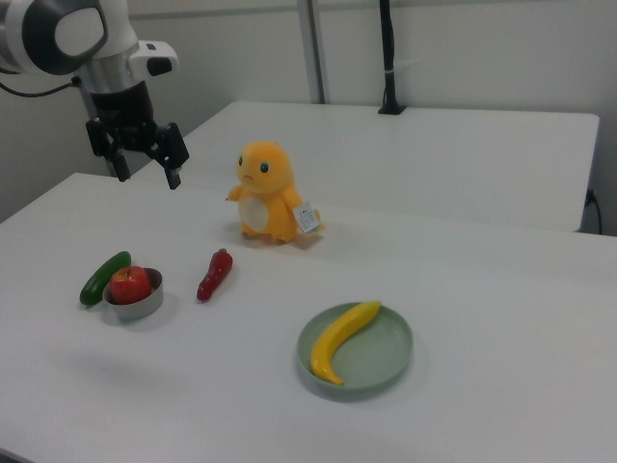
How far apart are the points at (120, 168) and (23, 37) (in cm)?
29.8
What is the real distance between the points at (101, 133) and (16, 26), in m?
0.250
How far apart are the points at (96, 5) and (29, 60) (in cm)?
10.4
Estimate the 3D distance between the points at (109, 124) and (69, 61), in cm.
15.0
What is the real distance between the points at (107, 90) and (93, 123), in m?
0.112
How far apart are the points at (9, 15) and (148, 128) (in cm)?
23.4
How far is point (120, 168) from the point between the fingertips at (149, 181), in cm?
4.9
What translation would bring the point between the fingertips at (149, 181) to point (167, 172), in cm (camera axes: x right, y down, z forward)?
3.8, -1.1, -4.4
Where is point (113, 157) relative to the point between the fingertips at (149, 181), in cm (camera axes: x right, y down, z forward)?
-4.9, -3.4, -2.3
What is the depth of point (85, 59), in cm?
68.7
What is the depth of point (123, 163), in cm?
91.0
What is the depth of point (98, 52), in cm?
73.1
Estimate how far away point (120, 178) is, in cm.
91.2
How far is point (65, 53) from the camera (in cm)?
65.5
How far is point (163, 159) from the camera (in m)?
0.849
